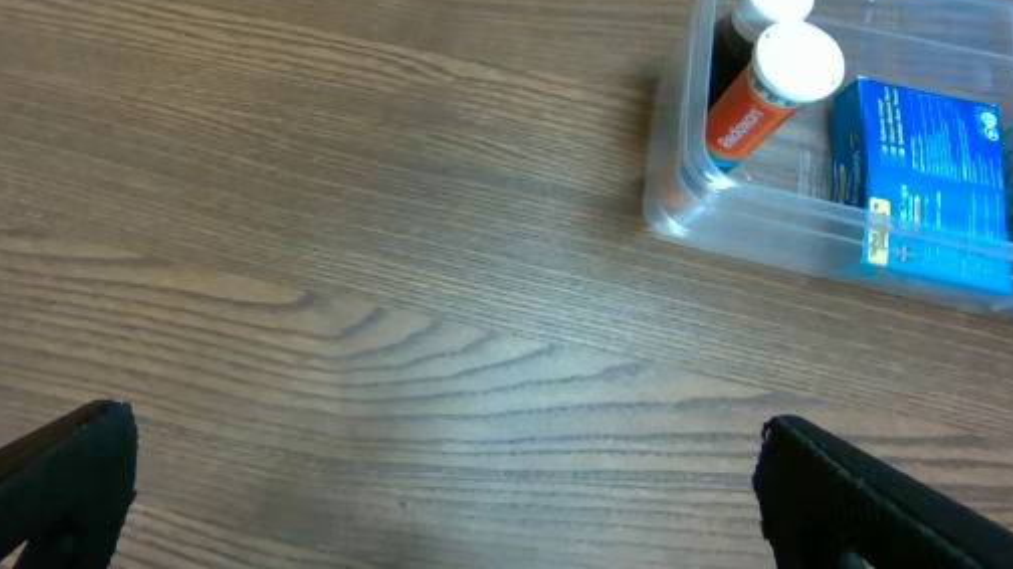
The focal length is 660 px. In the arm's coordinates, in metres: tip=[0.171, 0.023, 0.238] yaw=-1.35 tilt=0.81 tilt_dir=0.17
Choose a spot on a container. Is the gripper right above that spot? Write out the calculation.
Container: pixel (979, 47)
Spot straight below the gripper: (414, 444)
Gap right in the picture ~ 0.288 m
Gap up in the picture ~ 0.195 m
Picture right, in the arm's axes = (cos(yaw), sin(yaw)) = (cos(-1.35), sin(-1.35)) = (0.219, -0.976)
Picture up, in the arm's axes = (-sin(yaw), cos(yaw)) = (0.976, 0.219)
Move = gap right * picture right + gap up * picture up = 0.288 * (0.219, -0.976) + 0.195 * (0.976, 0.219) = (0.253, -0.238) m
New position = tip + move = (0.171, 0.023) + (0.253, -0.238) = (0.424, -0.215) m
Length of the move = sqrt(0.253**2 + (-0.238)**2) = 0.347 m
Lined up (within 0.02 m)? 0.347 >= 0.02, so no
